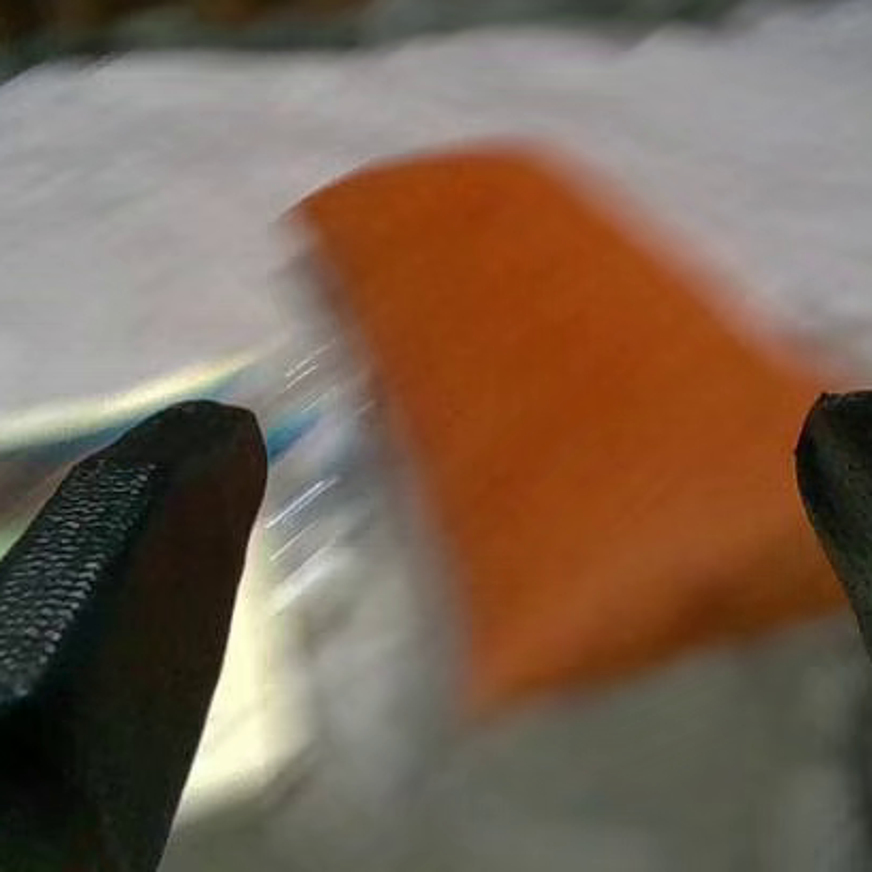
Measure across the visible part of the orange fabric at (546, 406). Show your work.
Physical size ≈ 17.3 cm
Endpoints: (414, 451), (747, 338)
Size in pixels = √((747 - 414)² + (451 - 338)²) = 352 px
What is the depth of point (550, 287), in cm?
47.8
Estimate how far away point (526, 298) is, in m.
0.47
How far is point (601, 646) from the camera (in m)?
0.32
